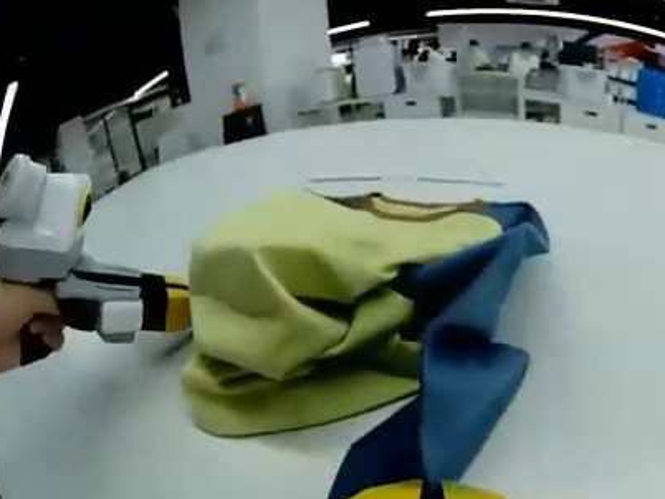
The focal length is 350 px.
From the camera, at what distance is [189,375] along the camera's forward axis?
0.186m

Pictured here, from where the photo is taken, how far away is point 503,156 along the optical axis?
51.6 centimetres

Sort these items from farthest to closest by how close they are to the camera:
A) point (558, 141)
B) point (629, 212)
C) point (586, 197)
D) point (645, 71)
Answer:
point (645, 71)
point (558, 141)
point (586, 197)
point (629, 212)

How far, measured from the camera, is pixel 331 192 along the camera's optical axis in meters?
0.481

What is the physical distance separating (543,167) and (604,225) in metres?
0.202

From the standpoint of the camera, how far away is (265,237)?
0.578 ft

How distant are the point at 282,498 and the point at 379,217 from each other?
270mm

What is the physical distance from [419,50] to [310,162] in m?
4.813

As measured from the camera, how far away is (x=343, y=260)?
16.5 cm

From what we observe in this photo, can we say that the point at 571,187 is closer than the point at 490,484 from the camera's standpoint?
No

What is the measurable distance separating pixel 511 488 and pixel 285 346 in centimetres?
12.0

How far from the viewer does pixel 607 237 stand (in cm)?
25.2

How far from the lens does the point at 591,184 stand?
370 millimetres

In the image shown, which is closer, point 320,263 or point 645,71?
point 320,263

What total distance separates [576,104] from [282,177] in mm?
2048

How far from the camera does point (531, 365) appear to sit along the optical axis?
0.514 ft

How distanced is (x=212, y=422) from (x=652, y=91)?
2795mm

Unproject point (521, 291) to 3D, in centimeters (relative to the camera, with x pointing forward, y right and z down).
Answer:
(21.2, 12.8, 2.6)

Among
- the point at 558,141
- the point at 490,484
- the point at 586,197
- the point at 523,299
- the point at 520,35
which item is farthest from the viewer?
the point at 520,35

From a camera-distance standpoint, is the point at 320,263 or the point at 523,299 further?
the point at 523,299

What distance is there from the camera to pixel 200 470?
0.149 m

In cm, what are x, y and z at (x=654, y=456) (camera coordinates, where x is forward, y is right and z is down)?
(8.5, 14.0, 8.8)

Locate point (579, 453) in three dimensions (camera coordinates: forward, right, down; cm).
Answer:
(10.4, 10.5, 8.7)
